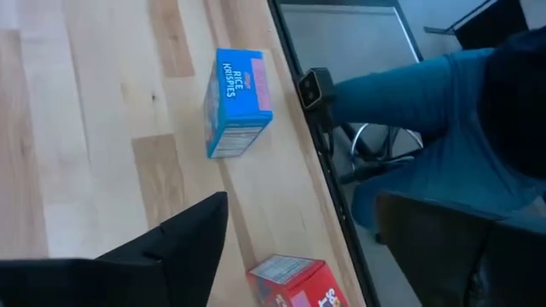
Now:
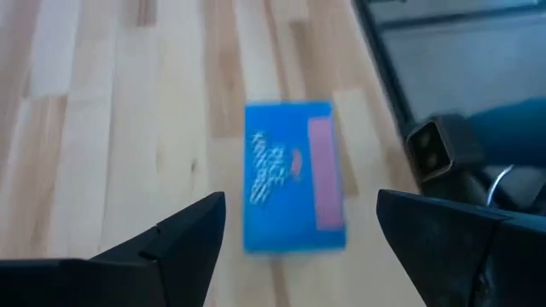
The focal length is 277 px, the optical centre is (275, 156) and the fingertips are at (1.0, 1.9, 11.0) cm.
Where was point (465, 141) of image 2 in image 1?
[329, 83]
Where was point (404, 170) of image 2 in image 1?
[295, 103]
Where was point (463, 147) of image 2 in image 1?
[327, 87]
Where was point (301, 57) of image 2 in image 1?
[227, 20]
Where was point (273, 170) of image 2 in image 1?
[237, 81]
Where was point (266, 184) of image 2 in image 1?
[234, 88]
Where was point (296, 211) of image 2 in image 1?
[249, 102]
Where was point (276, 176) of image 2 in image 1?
[239, 84]
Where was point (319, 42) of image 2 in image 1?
[239, 8]
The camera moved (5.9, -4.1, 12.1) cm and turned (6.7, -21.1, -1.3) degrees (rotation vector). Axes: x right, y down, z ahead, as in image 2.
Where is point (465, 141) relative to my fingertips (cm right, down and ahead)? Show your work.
Same point in image 1: (329, 83)
Lens distortion: small
Corrected for the turn = (329, 83) rotated by (-6.7, 21.1, 1.3) degrees = (447, 111)
Shift in y = 111 − 141 = -30 px
Pixels from centre = 111 − 156 = -45 px
Depth = (focal length × move down − pixels from centre × move ahead) / shift = (277 × (-4.1) − (-45) × 12.1) / (-30) = (-1135.7 − (-544.5)) / (-30) = -591.2 / (-30) = 19.7 cm
Right of the camera ≈ 13.7 cm
Down from the camera ≈ -1.0 cm
From the fingertips = (right, down, depth) − fingertips = (13.7, -1.0, 19.7) − (1.0, 1.9, 11.0) = (12.7, -2.9, 8.7) cm
Between the fingers? no
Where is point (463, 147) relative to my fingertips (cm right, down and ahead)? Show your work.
Same point in image 1: (327, 87)
Lens distortion: small
Corrected for the turn = (327, 87) rotated by (-6.7, 21.1, 1.3) degrees = (445, 116)
Shift in y = 116 − 147 = -31 px
Pixels from centre = 116 − 156 = -40 px
Depth = (focal length × move down − pixels from centre × move ahead) / shift = (277 × (-4.1) − (-40) × 12.1) / (-31) = (-1135.7 − (-484)) / (-31) = -651.7 / (-31) = 21.0 cm
Right of the camera ≈ 14.5 cm
Down from the camera ≈ -0.6 cm
From the fingertips = (right, down, depth) − fingertips = (14.5, -0.6, 21.0) − (1.0, 1.9, 11.0) = (13.5, -2.5, 10.0) cm
Between the fingers? no
